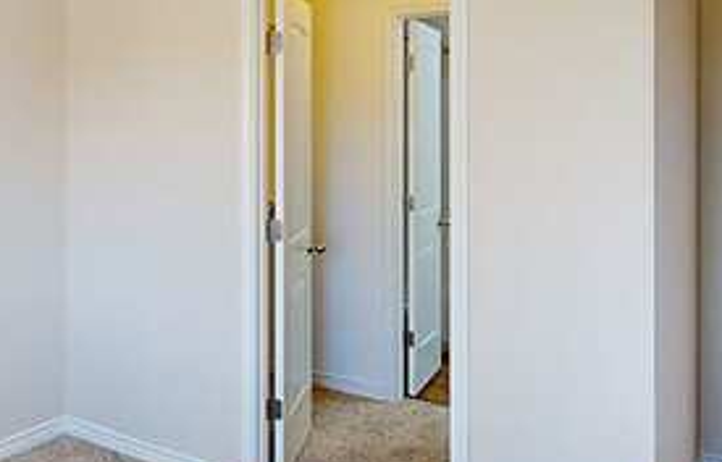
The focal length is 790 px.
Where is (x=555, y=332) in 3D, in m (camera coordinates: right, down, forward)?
(0.58, 0.30, 2.48)

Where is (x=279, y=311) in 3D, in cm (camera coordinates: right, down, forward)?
(-34, 32, 320)

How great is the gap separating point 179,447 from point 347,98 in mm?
2076

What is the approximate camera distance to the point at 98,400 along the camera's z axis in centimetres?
358

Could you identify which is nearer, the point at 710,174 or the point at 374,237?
the point at 710,174

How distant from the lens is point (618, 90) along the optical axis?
232cm

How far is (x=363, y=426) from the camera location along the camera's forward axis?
3927 millimetres

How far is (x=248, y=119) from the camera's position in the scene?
10.0 feet

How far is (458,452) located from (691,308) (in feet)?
3.74

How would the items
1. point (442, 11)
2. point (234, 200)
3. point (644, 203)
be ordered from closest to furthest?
point (644, 203) → point (234, 200) → point (442, 11)

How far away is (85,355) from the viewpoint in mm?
3612

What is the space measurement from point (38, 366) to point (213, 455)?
98 centimetres

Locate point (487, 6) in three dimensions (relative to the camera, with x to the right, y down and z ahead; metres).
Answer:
(0.39, -0.71, 2.51)

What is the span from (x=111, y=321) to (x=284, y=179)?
107cm

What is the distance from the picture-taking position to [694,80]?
3.18m

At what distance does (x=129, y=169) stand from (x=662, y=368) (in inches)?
88.1

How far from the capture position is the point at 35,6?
3416 millimetres

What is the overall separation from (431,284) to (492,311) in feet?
7.23

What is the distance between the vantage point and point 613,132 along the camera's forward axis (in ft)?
7.67

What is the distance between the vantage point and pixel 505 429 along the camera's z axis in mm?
2588

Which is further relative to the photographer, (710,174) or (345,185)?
(345,185)

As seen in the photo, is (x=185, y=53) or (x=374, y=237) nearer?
(x=185, y=53)

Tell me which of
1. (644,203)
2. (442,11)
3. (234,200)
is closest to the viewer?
(644,203)
